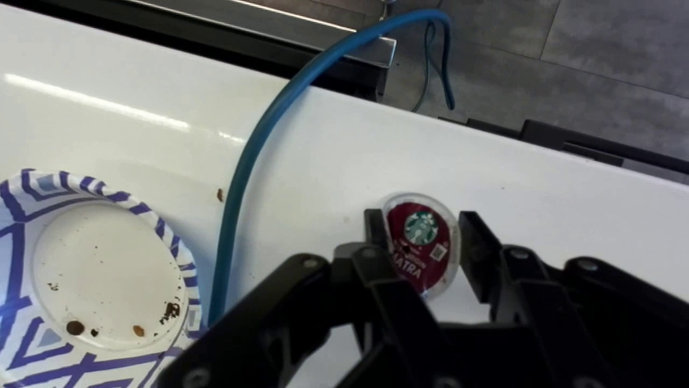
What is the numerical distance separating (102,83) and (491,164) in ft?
0.736

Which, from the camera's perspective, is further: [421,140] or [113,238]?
[113,238]

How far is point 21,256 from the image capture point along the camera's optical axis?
24.0 centimetres

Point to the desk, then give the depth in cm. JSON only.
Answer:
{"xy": [323, 172], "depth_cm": 22.6}

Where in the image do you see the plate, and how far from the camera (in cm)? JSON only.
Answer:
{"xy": [108, 258], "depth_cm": 24.7}

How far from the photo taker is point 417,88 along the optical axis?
1.118 meters

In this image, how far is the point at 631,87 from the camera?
3.570 feet

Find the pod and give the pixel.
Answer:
[419, 244]

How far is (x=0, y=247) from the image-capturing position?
0.746ft

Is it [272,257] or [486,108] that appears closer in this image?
[272,257]

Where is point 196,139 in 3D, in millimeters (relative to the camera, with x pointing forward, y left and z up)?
(227, 86, 33)

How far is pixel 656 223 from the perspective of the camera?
0.216 meters

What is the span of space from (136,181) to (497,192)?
0.210 meters

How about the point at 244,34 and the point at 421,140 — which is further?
the point at 244,34

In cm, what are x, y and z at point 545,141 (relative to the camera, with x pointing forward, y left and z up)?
(31.9, -16.1, 4.4)

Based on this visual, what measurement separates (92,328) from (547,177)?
29.3cm

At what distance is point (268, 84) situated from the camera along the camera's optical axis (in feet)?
0.711

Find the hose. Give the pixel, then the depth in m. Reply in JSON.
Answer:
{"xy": [242, 172], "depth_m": 0.213}

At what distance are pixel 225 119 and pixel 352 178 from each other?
0.261ft

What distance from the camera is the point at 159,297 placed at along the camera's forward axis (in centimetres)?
24.9

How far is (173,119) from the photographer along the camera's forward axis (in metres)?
0.226
